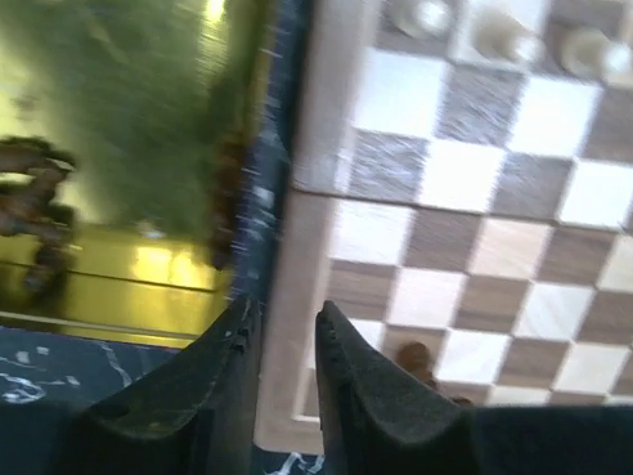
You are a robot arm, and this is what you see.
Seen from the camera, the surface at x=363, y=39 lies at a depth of 20.2 centimeters.
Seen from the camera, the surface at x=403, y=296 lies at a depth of 25.0 centimeters.
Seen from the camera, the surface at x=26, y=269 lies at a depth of 23.4 centimeters.
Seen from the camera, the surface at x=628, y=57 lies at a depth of 21.1 centimeters.
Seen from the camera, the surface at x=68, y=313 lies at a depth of 22.8 centimeters.
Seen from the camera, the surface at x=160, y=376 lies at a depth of 8.9 centimeters.
